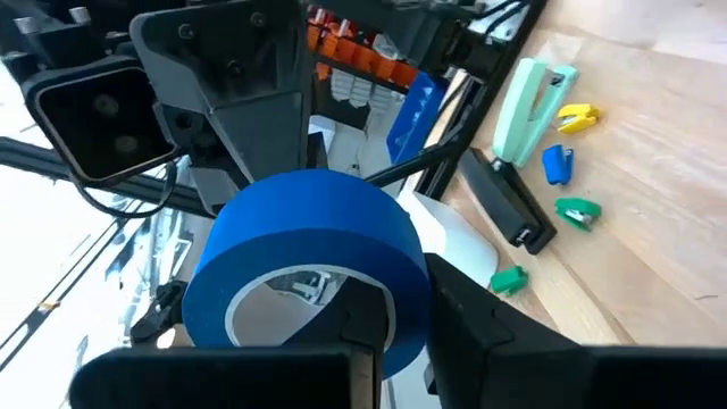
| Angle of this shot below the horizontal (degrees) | 15 |
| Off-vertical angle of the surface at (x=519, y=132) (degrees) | 6 |
